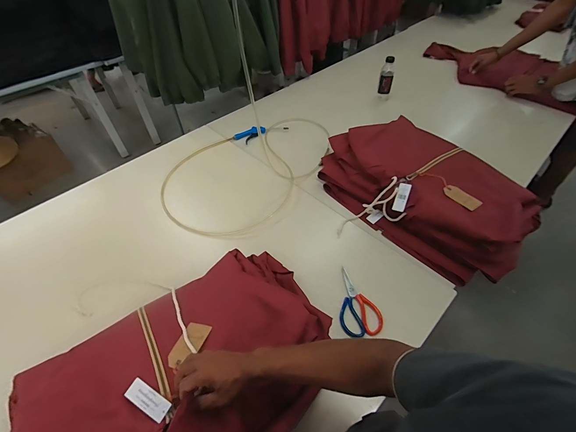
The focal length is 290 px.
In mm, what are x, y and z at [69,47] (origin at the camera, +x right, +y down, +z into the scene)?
(-1332, -1023, 1772)

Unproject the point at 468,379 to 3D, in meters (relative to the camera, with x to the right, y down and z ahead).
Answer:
(0.154, 0.140, 0.248)

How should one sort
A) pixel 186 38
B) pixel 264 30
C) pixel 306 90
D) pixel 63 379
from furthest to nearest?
pixel 306 90 → pixel 264 30 → pixel 186 38 → pixel 63 379

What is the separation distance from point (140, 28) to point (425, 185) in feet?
3.924

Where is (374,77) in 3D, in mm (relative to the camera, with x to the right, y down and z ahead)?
(429, -691, 1451)

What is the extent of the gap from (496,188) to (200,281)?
2.967 ft

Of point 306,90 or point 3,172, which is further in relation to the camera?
point 3,172

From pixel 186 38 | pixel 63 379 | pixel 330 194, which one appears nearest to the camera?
pixel 63 379

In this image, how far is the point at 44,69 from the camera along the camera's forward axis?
176.2cm

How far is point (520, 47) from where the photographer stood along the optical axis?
181.1cm

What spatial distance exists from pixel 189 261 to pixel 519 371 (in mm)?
827

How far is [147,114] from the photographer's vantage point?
93.78 inches

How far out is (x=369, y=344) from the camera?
0.440m

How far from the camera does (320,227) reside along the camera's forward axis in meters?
0.941

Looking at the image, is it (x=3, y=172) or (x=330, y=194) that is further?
(x=3, y=172)

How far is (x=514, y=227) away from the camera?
0.751m

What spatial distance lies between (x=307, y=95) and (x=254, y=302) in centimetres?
135.5

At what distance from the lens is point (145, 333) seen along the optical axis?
64.6 centimetres

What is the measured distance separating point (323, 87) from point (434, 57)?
0.823m

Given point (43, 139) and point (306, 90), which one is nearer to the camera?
point (306, 90)

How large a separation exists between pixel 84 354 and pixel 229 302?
316 millimetres

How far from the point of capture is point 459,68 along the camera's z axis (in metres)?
1.724

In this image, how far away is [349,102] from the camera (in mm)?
1577
